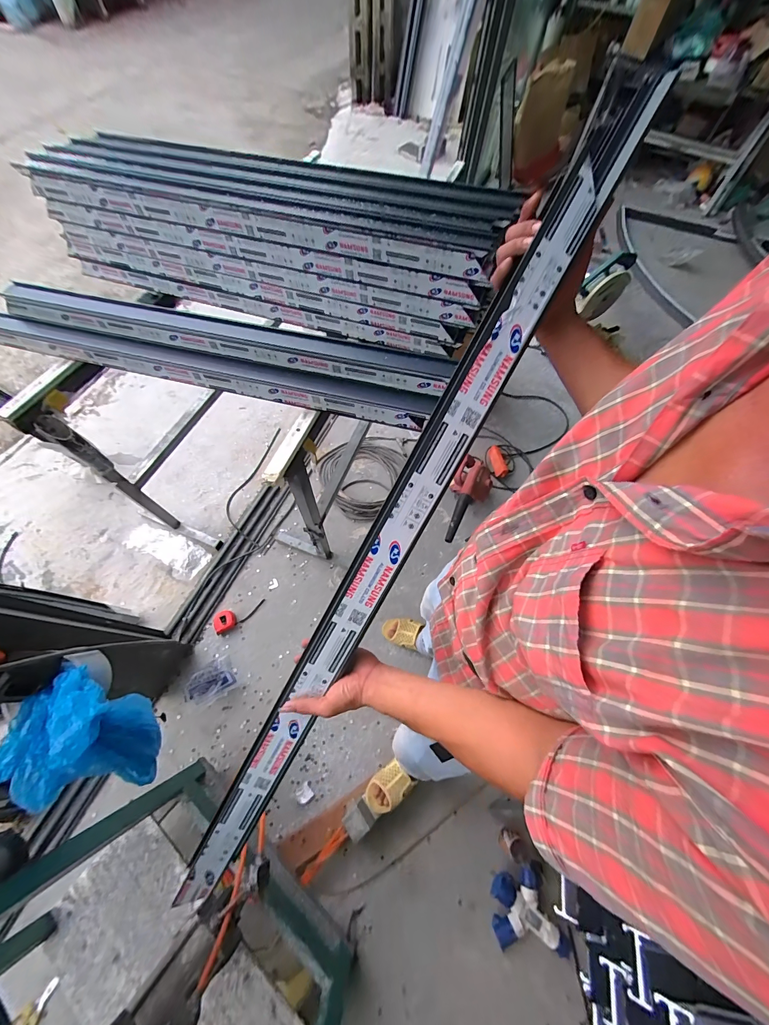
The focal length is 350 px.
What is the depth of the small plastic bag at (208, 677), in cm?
124.1
